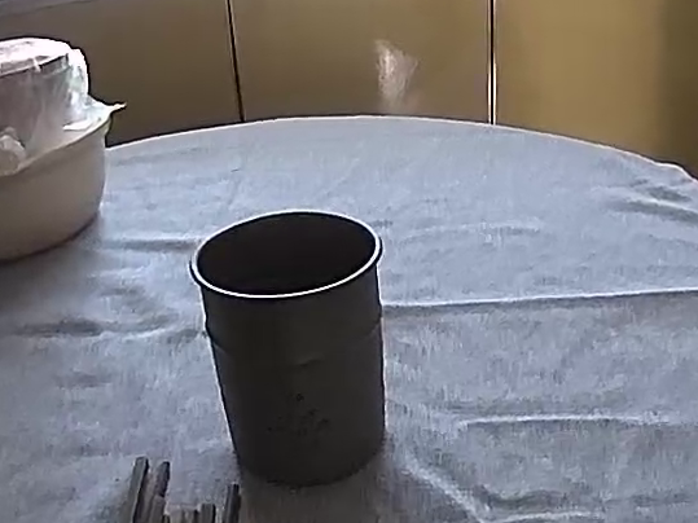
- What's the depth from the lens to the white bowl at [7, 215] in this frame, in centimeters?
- Roughly 54.5 centimeters from the viewpoint.
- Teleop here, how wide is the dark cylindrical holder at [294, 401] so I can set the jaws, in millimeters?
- Close to 72 millimeters.
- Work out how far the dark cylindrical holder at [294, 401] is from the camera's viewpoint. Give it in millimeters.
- It's about 337 millimeters away.
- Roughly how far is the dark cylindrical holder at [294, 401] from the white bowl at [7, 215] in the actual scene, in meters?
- 0.347 meters
